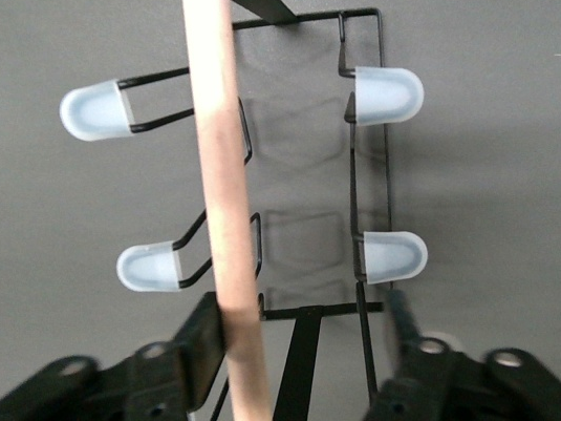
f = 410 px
Q: Relative to the hand, does the rod @ [224, 180] fall on the left or right?
1) left 2) right
A: 1)
Q: What's the vertical misalignment between the gripper heading and the rod @ [224, 180], seen in the wrist cam?
1) up 6.3 centimetres 2) down 6.3 centimetres
A: 1)
